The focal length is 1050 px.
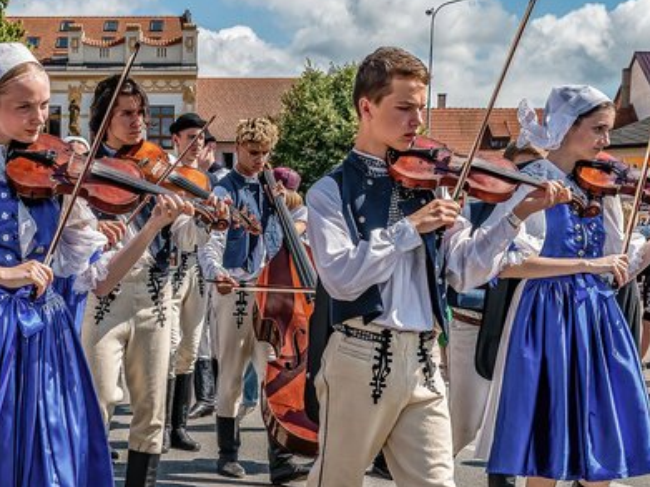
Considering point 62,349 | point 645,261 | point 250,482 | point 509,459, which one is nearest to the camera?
point 62,349

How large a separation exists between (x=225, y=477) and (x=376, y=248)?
3.46m

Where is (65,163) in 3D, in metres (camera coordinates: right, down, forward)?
(-0.86, -0.26, 3.49)

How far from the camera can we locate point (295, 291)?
20.2 ft

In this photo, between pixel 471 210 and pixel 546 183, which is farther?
pixel 471 210

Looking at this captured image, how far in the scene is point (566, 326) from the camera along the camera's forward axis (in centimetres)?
422

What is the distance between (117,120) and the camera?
5.13m

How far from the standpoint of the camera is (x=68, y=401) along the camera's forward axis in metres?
3.35

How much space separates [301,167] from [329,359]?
44.7m

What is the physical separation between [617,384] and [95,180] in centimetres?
217

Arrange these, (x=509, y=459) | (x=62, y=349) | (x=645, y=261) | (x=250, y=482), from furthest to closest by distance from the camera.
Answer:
(x=250, y=482), (x=645, y=261), (x=509, y=459), (x=62, y=349)

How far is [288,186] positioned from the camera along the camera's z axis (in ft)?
25.7

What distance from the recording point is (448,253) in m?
3.76

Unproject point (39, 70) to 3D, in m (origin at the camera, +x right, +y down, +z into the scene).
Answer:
(-0.95, -0.57, 3.49)

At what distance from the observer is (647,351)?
14.0 metres

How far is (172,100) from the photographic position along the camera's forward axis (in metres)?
54.3

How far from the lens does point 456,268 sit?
12.2 ft

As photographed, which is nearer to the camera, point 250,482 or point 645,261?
point 645,261

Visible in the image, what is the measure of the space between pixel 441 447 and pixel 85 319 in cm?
228

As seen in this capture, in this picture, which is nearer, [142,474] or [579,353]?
[579,353]

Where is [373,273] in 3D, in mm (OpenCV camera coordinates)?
(153, 96, 3364)

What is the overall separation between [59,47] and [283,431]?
2128 inches

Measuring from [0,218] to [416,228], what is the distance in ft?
4.36
